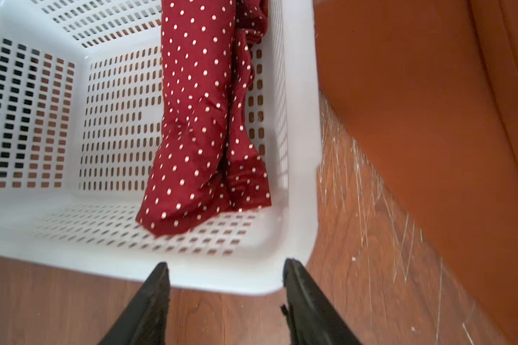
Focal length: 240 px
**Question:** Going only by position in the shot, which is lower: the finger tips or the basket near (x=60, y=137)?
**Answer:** In the shot, the finger tips appear lower than the basket near (x=60, y=137).

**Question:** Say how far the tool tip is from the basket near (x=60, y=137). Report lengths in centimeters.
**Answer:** I'd put it at 31.7 cm.

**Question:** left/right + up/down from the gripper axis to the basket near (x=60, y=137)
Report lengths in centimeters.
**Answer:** It's 22.6 cm to the left and 4.8 cm down in the gripper's frame.

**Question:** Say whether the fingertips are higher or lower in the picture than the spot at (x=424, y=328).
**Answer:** The fingertips are higher in the picture.

